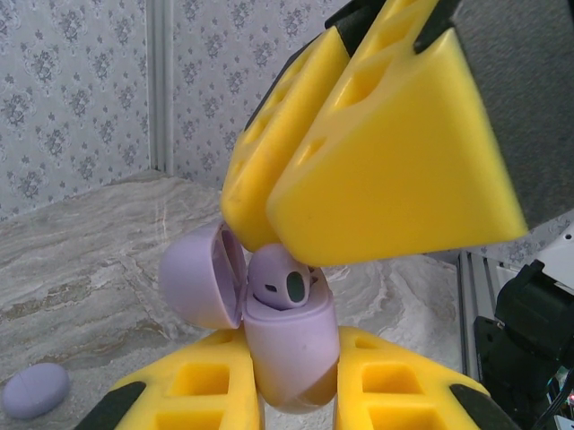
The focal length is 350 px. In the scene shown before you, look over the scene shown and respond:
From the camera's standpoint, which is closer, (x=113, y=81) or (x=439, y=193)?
(x=439, y=193)

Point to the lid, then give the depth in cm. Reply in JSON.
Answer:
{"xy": [202, 279], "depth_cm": 6.8}

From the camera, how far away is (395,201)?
0.054 metres

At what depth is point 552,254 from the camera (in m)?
0.348

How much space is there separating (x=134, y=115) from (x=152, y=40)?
0.166m

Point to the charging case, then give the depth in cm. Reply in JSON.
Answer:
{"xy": [291, 344], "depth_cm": 6.7}

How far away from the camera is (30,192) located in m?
0.615

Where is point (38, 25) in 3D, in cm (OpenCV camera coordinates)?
(-40.3, -30.3, 55.5)

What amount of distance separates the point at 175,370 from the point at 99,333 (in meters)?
0.397

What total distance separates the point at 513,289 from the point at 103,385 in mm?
424

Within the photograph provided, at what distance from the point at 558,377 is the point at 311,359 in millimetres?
481

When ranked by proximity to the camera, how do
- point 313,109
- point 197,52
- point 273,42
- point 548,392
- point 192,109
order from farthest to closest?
1. point 192,109
2. point 197,52
3. point 273,42
4. point 548,392
5. point 313,109

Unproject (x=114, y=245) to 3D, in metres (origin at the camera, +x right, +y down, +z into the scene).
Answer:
(-0.276, 0.047, 0.545)

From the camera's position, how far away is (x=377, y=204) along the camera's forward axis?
0.181ft

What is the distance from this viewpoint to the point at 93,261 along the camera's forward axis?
50.6cm

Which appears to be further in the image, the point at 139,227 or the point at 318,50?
the point at 139,227

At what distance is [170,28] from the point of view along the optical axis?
0.763 m

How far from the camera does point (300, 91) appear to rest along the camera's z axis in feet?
0.289

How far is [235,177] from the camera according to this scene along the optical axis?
0.270 feet
